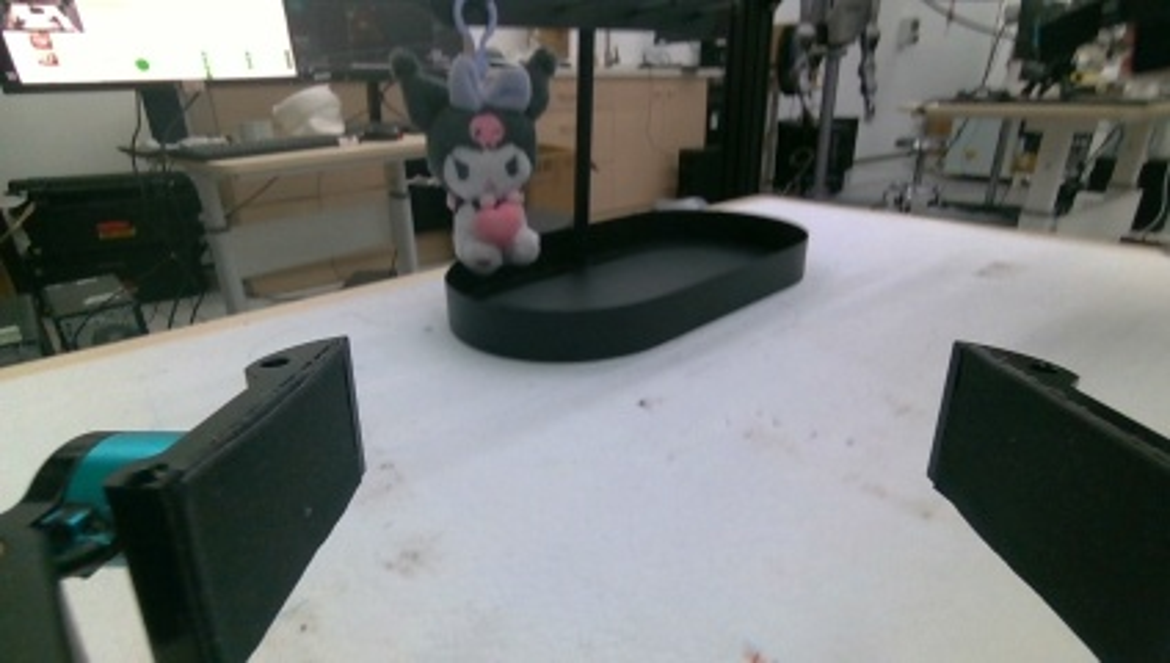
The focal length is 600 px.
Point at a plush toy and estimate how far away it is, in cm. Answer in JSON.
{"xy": [476, 111], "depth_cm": 33.9}
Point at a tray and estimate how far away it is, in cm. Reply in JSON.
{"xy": [630, 280], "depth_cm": 45.1}
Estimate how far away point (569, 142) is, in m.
3.00
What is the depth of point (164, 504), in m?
0.05
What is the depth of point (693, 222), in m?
0.54
